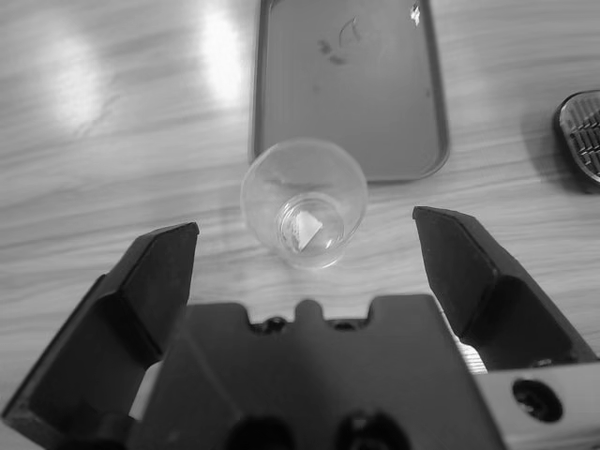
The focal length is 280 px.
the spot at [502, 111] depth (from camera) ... 9.7 inches.
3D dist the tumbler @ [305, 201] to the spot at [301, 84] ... 4.7 inches.
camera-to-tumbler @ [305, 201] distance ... 9.5 inches.
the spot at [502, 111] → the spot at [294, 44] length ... 8.1 inches.
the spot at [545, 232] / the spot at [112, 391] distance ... 11.3 inches.
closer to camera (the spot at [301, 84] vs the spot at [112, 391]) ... The spot at [112, 391].
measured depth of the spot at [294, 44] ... 10.9 inches.
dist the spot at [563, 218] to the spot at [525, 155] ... 2.4 inches.
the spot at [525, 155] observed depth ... 9.3 inches.
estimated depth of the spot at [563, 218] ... 8.7 inches.
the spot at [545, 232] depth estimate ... 8.7 inches.
